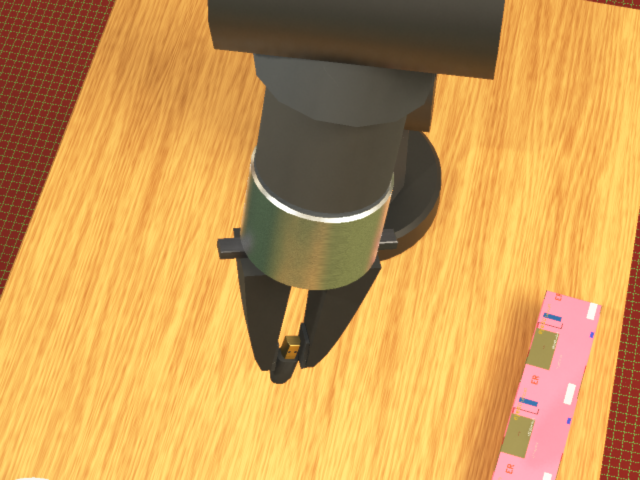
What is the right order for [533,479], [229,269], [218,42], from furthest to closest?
[229,269] → [533,479] → [218,42]

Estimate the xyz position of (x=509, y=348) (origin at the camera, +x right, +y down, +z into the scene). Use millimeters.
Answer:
(152, 87, 1267)

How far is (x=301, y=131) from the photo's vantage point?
71.2 centimetres

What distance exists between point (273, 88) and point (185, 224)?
25.29 inches

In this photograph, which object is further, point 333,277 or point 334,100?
point 333,277

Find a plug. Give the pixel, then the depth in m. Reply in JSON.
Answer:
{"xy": [286, 359], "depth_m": 0.868}

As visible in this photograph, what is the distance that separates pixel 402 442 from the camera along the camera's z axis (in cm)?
122.4

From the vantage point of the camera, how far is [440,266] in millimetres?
1308

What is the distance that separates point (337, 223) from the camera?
29.39 inches

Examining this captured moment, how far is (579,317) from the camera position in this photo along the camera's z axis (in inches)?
48.68

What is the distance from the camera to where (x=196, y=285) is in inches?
51.14

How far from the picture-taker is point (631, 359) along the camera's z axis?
2304 millimetres

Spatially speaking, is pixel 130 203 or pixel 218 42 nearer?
pixel 218 42

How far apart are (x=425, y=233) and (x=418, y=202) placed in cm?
3.3

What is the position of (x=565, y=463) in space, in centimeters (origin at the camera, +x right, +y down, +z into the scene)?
(18.9, 17.2, 121.4)

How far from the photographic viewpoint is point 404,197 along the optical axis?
1302 millimetres

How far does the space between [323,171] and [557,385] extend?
1.750 ft

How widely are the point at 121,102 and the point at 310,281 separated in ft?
2.170
